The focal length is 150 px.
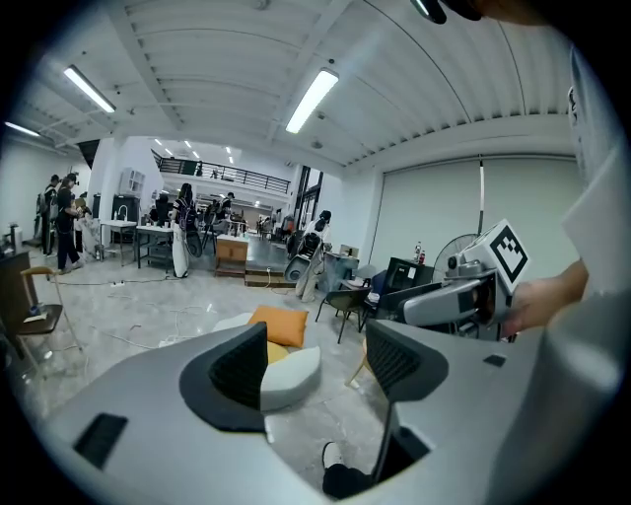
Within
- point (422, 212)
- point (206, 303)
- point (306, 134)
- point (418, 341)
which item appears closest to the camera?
point (418, 341)

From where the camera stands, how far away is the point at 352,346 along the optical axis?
1418 millimetres

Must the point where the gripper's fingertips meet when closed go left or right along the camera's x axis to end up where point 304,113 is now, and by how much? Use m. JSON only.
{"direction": "left", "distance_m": 0.135}

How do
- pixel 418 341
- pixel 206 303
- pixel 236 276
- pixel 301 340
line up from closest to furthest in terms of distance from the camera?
pixel 418 341
pixel 301 340
pixel 206 303
pixel 236 276

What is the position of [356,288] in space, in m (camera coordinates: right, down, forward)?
(0.596, 0.571, 2.084)

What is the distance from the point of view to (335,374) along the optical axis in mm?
1030

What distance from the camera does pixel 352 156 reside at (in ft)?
8.86

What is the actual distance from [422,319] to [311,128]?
280.7 centimetres

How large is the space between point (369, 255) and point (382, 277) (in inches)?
31.13

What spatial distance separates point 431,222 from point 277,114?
2603mm

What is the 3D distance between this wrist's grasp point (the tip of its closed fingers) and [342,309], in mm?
1543

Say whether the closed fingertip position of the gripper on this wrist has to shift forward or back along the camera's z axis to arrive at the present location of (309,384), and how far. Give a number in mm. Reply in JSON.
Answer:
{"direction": "forward", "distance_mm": 711}

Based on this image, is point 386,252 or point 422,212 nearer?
point 422,212

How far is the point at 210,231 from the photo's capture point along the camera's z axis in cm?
279.9

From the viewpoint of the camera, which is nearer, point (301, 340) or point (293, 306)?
point (301, 340)

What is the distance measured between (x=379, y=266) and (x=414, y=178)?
5.217 feet

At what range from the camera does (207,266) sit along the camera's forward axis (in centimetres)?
258.2

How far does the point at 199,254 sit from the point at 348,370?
2.60m

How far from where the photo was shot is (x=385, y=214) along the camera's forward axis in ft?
8.12

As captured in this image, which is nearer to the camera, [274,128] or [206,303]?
[206,303]

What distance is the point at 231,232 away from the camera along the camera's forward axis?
268.3 centimetres

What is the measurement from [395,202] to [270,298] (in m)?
2.56

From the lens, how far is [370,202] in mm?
2560

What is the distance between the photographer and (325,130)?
2028mm

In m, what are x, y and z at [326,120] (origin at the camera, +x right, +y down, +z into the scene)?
(0.169, -1.894, 1.788)

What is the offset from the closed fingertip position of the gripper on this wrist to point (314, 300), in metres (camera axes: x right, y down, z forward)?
(-0.031, 0.797, 2.288)

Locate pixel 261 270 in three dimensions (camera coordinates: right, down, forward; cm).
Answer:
(-102.5, 41.1, 274.0)
